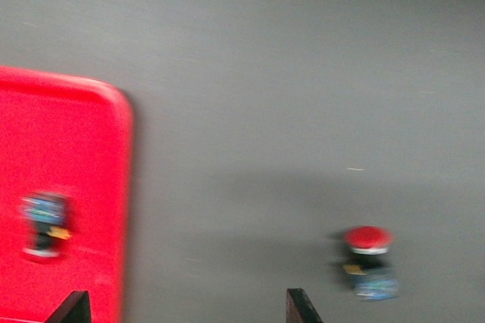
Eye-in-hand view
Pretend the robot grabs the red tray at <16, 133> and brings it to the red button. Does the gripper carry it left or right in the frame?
right
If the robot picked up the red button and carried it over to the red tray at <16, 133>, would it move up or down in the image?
up
